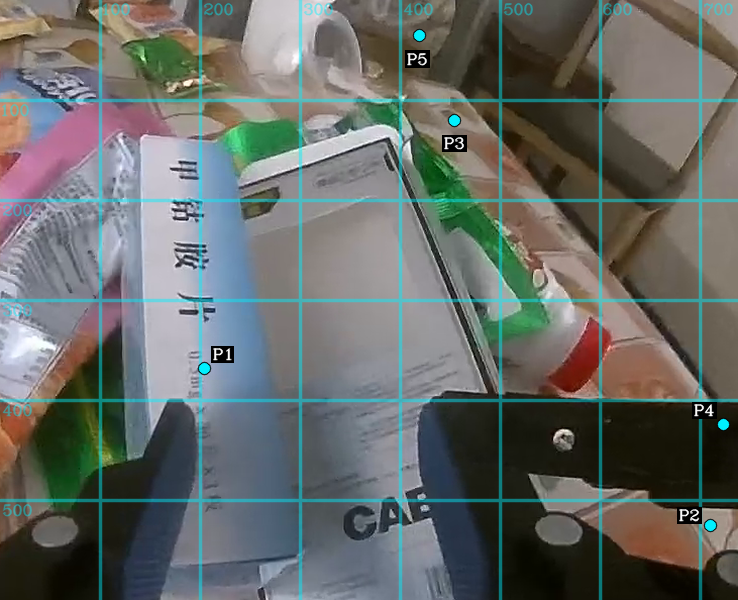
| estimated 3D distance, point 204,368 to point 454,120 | 542 mm |
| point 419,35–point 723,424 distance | 1923 mm |
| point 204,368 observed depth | 142 mm |
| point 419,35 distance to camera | 1823 mm |
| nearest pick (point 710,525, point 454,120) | Point 710,525 |
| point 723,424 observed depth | 98 mm |
